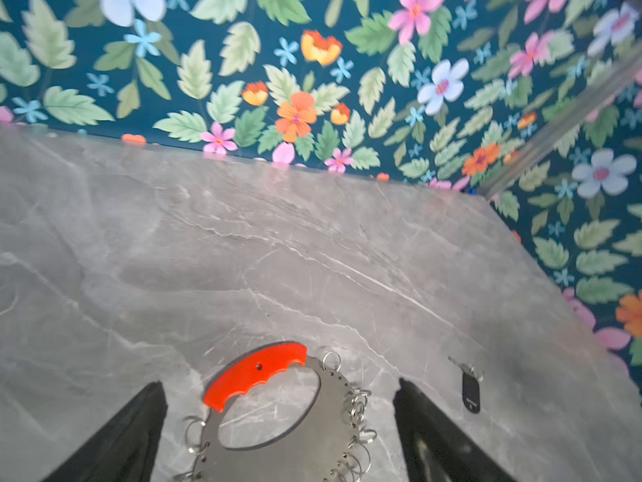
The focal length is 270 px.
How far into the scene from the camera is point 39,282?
0.220m

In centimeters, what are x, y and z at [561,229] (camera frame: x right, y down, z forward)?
(53.4, -2.3, 69.7)

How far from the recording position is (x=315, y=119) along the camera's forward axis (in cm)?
48.1

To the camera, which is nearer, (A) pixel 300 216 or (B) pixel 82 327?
(B) pixel 82 327

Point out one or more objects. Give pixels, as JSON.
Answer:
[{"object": "keyring", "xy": [288, 455]}]

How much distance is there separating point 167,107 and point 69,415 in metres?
0.374

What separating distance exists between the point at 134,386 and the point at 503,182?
34.83 inches

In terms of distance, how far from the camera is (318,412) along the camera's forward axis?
27.3cm

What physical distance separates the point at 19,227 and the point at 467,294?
62.4cm

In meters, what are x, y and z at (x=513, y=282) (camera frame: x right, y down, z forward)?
(0.366, 0.075, 0.584)

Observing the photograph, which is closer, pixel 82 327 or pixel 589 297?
pixel 82 327

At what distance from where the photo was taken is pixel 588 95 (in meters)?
0.649

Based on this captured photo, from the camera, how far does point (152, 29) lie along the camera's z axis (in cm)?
31.0

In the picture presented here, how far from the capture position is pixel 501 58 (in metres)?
0.523

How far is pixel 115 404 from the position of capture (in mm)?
201

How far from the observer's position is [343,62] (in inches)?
16.82

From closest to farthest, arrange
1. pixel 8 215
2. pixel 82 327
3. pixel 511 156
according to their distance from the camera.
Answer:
1. pixel 82 327
2. pixel 8 215
3. pixel 511 156

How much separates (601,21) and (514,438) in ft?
2.091
